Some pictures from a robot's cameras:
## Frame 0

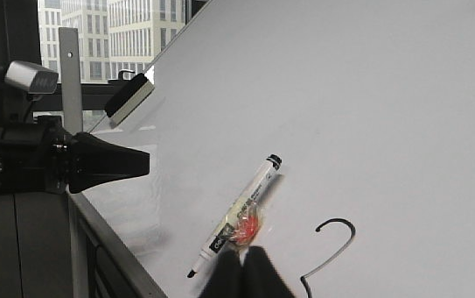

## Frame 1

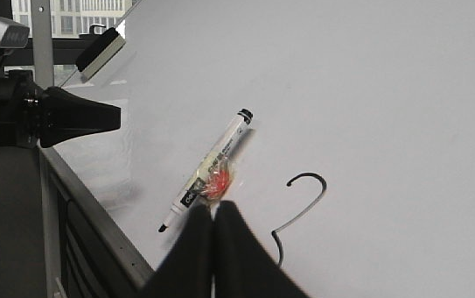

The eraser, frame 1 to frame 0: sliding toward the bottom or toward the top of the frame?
toward the bottom
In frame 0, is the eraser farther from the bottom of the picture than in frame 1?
no
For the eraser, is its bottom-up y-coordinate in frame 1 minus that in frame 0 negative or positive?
positive
